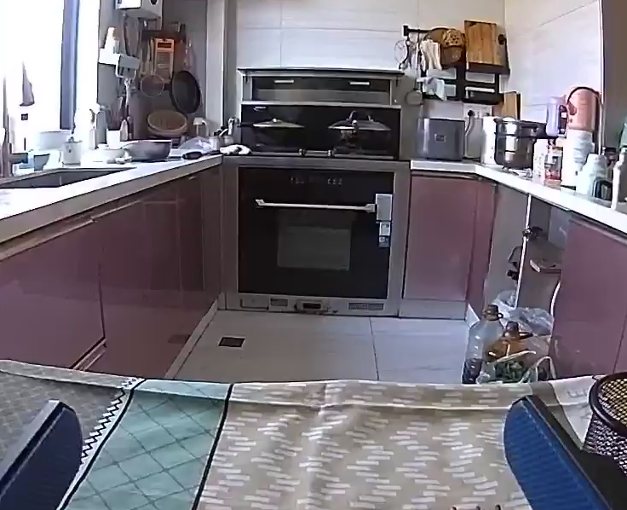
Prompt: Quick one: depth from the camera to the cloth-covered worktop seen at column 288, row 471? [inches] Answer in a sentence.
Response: In camera coordinates, the cloth-covered worktop seen at column 288, row 471 has a depth of 13.9 in.

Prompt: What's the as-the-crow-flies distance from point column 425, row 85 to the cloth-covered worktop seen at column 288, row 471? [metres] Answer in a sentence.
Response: Point column 425, row 85 and the cloth-covered worktop seen at column 288, row 471 sit about 2.848 m from each other.

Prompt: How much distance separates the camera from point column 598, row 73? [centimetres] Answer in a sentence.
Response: From where the picture was taken, point column 598, row 73 is about 174.1 cm away.

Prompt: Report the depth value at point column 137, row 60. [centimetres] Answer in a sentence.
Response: In this image, the depth of point column 137, row 60 is roughly 253.6 cm.

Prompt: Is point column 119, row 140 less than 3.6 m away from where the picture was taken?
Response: yes

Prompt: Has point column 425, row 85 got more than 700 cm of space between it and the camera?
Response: no

